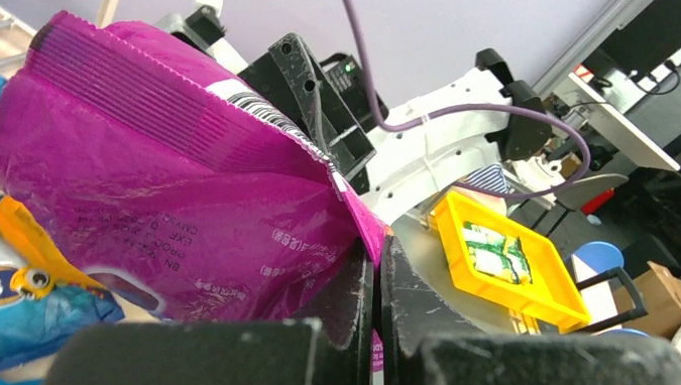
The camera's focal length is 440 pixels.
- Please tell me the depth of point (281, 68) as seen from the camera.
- 12 in.
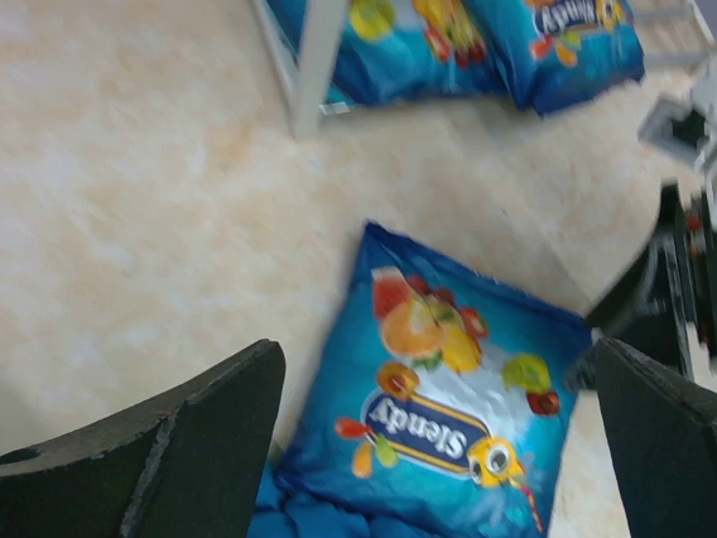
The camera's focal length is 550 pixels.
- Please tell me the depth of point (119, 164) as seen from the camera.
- 16 in.
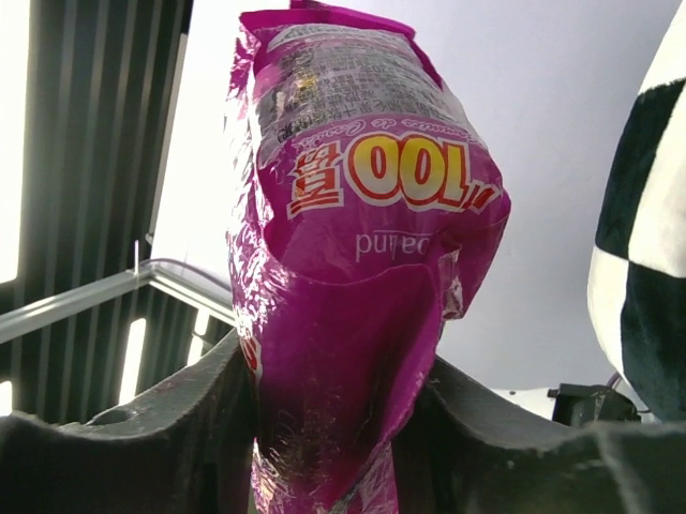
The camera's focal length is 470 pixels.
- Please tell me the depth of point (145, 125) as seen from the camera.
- 93 in.
